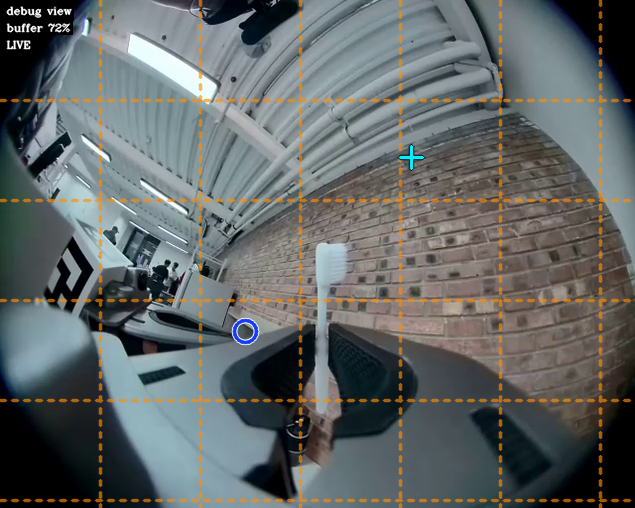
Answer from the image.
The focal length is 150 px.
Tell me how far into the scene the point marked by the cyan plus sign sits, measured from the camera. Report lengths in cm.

74.2

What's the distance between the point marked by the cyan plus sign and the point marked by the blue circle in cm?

153.1

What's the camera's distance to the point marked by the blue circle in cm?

88.3

